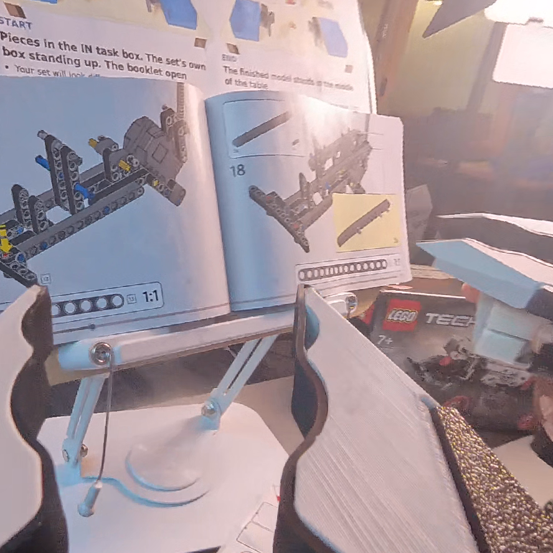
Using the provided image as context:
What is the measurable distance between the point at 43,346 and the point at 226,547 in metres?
0.275

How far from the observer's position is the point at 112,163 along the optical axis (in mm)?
250

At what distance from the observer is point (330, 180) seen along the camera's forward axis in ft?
1.192

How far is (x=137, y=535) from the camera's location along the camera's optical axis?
31.8 cm

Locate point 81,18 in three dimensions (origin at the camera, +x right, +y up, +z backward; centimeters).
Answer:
(-10.1, 12.9, -26.0)

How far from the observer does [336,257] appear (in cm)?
36.2

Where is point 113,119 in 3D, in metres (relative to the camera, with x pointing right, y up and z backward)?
(-0.084, 0.077, -0.253)

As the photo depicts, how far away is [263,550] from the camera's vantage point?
1.090 feet

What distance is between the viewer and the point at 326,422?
0.292 ft

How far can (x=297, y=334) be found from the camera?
12.6 centimetres

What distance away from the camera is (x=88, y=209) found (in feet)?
0.796

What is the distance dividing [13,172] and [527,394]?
51.7cm

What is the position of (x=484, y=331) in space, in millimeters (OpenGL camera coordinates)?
(107, -33, -293)

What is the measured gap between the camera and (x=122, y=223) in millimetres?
251
